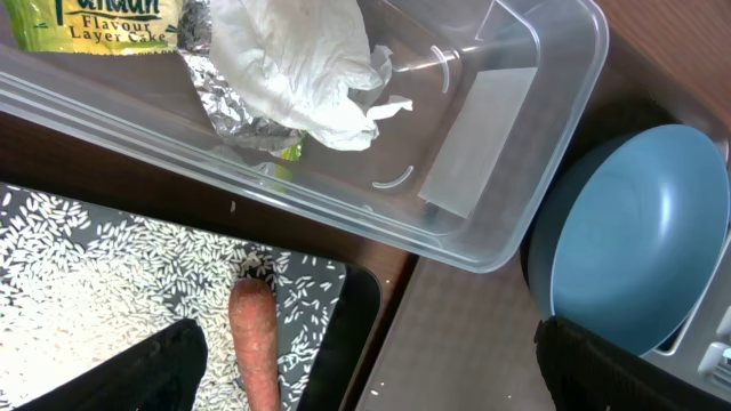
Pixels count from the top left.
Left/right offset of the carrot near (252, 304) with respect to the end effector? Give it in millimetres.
Close to 65 millimetres to the left.

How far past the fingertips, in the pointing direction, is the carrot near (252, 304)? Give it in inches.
3.7 inches or so.

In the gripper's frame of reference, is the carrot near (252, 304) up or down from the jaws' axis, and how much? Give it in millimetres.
Move the gripper 71 millimetres down.

